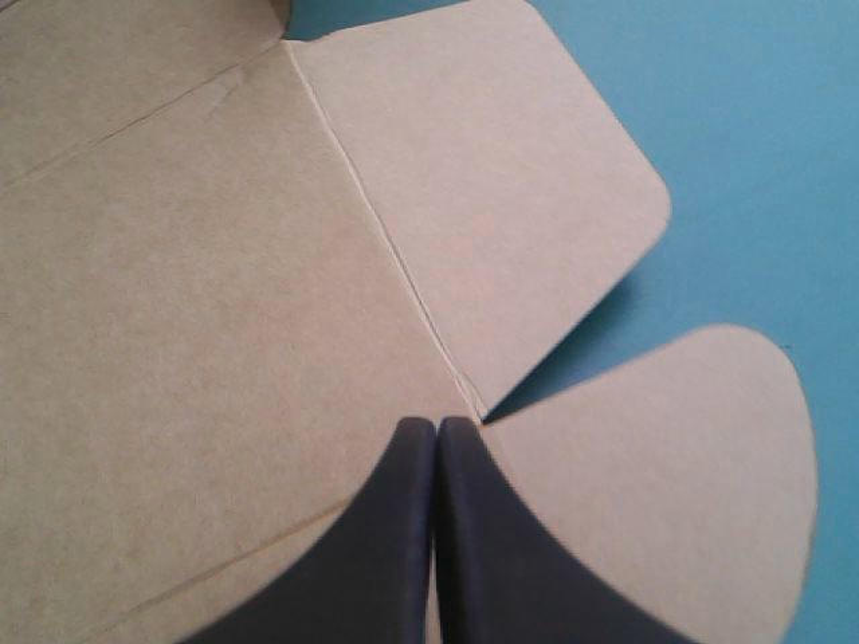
Query: The box at (161, 336) is how far from the camera?
Result: 24.7 centimetres
Query: what's the side-to-side gap from the fingers to the box at (161, 336)
Result: left 10.1 centimetres
